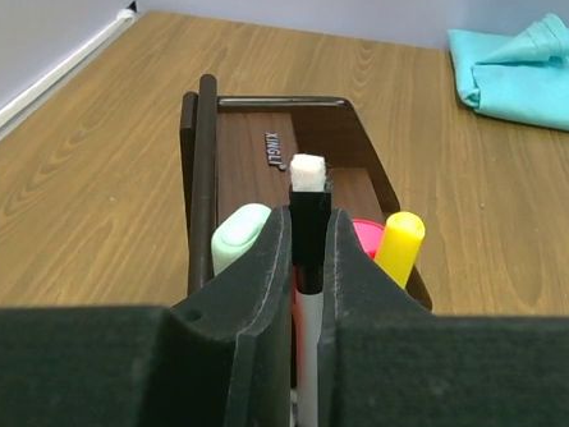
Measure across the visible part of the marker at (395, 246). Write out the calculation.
Real span: about 1.2 cm
Endpoints: (381, 241), (417, 254)
Span in pixels = sqrt((417 - 381)^2 + (254 - 241)^2) = 38 px
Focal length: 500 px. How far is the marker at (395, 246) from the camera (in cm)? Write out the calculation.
Distance from the camera = focal length * real span / span in pixels = 500 * 1.2 / 38 = 15.8 cm
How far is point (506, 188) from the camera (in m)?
0.432
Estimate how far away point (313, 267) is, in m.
0.131
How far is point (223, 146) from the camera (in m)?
0.242
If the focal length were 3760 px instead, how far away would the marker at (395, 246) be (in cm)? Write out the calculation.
Distance from the camera = focal length * real span / span in pixels = 3760 * 1.2 / 38 = 118.7 cm
